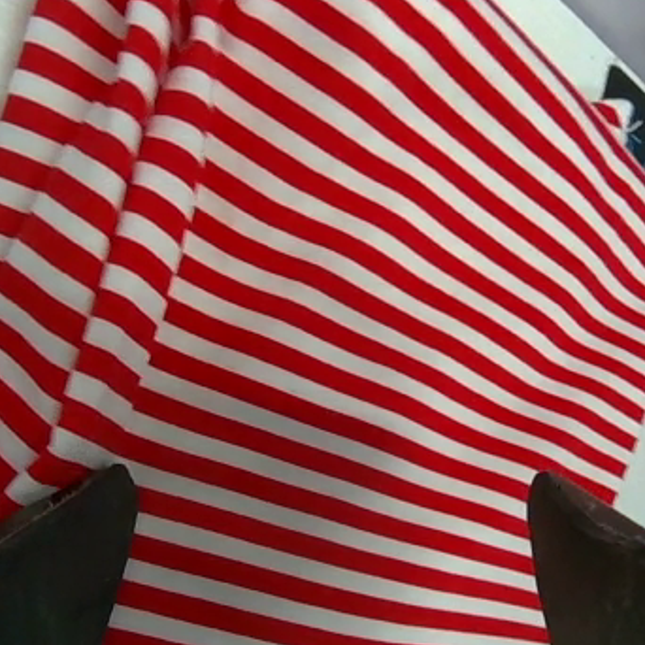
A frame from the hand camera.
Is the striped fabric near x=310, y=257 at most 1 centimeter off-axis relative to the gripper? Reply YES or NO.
NO.
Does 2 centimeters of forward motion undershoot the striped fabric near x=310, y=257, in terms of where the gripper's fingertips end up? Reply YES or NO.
YES.
